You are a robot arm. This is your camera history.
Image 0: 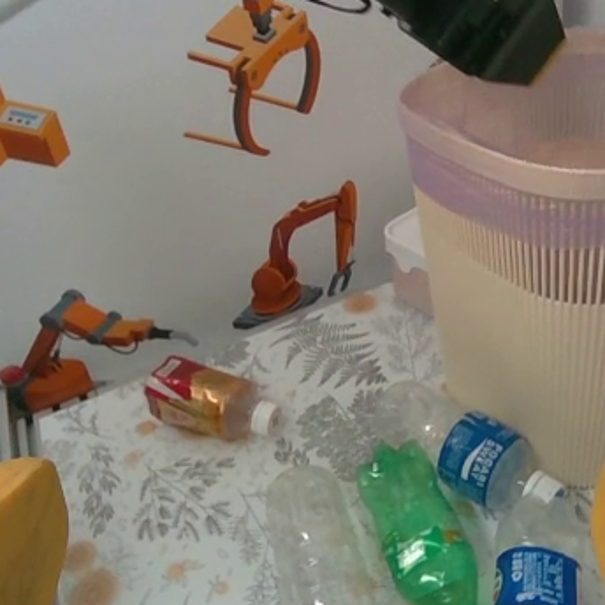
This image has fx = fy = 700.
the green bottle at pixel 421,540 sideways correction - right: 2.6 inches
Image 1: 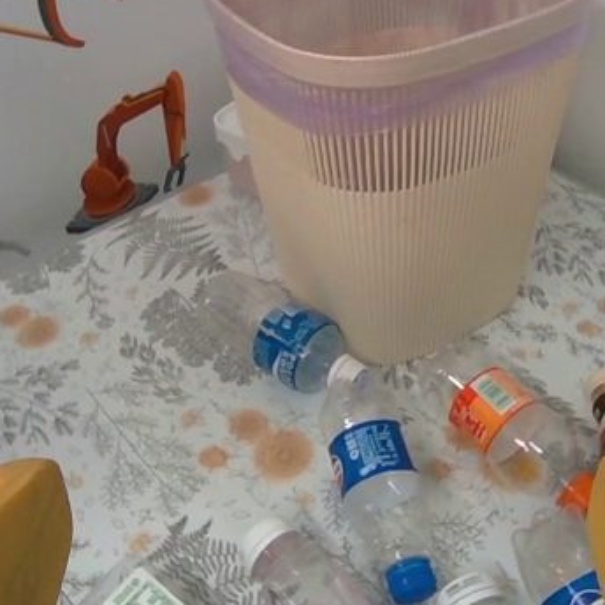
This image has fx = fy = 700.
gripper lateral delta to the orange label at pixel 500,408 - right: 4.9 inches
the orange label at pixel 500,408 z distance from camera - 19.3 inches
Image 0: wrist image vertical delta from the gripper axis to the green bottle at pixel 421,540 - down: 13.1 inches
